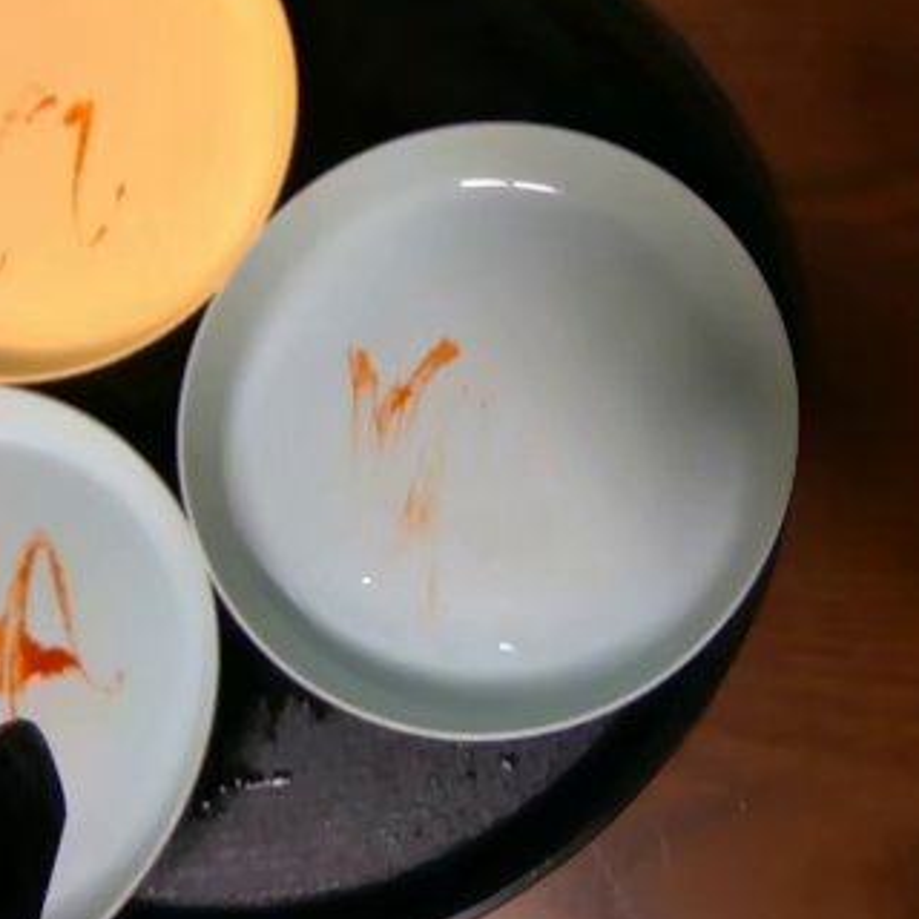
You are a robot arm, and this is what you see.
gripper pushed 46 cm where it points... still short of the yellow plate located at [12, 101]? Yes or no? no
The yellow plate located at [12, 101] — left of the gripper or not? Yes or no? yes
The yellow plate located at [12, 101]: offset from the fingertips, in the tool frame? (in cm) left: 16.5, up: 4.5 and forward: 26.2
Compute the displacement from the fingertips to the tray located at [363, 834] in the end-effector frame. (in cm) left: 3.9, down: 15.3 and forward: 13.2
